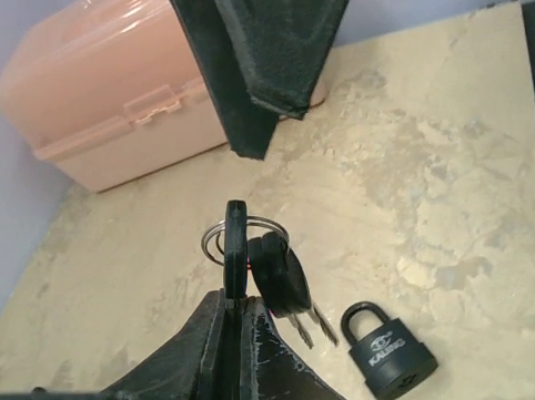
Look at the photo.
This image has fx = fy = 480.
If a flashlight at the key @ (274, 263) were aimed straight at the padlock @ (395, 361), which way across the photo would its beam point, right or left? right
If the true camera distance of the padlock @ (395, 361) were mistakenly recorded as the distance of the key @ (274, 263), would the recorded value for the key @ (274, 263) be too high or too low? too high
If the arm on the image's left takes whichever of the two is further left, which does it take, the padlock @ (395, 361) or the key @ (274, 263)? the key
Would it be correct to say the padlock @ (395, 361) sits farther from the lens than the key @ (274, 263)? yes
